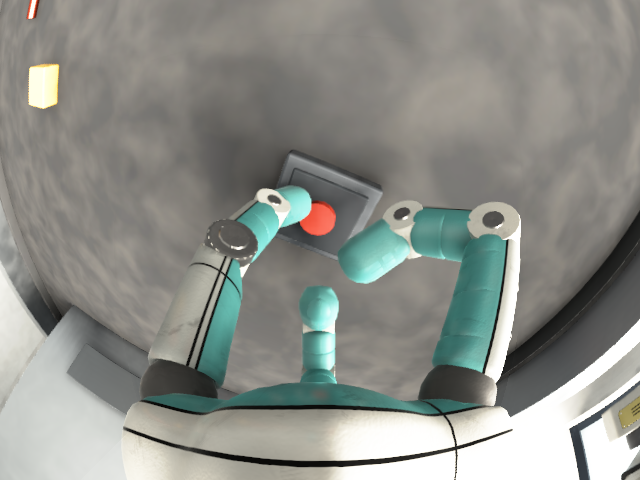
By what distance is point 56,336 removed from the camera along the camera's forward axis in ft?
0.890

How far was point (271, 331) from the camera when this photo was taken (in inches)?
9.44

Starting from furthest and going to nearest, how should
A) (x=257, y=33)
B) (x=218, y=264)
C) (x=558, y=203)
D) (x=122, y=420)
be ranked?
(x=122, y=420) → (x=558, y=203) → (x=257, y=33) → (x=218, y=264)

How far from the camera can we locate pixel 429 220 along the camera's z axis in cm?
8.2

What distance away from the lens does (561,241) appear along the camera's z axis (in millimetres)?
142

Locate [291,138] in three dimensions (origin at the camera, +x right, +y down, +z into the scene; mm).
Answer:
(-16, -56, 137)

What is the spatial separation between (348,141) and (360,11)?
0.072 m

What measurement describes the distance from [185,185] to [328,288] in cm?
12.3

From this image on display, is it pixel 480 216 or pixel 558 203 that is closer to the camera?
pixel 480 216

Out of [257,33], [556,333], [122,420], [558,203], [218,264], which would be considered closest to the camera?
[218,264]

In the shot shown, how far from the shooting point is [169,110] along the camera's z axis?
132mm

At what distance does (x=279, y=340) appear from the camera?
0.247 meters

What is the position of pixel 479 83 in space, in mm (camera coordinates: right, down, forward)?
(84, -82, 102)

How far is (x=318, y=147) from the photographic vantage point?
5.42 inches

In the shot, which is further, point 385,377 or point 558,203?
point 385,377

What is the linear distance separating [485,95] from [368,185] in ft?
0.277

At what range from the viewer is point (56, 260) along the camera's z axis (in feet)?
0.864

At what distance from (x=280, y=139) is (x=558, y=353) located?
312 millimetres

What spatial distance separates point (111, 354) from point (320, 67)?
19.38 inches

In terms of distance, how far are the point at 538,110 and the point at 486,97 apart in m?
0.037

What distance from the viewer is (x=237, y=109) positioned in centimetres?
13.0

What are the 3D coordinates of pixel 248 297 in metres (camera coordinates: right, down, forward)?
(-0.061, 0.049, 0.216)

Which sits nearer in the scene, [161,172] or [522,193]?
[522,193]
